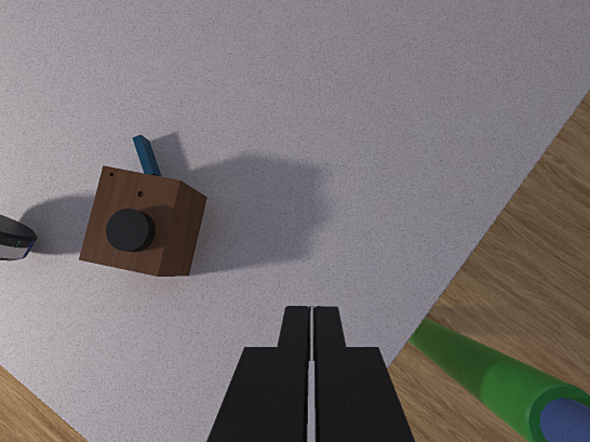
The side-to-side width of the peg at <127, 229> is 4.6 cm.
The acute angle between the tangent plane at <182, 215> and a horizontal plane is 90 degrees.
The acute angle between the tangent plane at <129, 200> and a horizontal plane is 0 degrees.
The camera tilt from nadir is 11 degrees.
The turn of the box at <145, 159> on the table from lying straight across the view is 70 degrees.
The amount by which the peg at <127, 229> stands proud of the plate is 1.4 cm.
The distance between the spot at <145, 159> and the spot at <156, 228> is 12.5 cm.
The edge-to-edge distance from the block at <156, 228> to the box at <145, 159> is 0.7 cm.
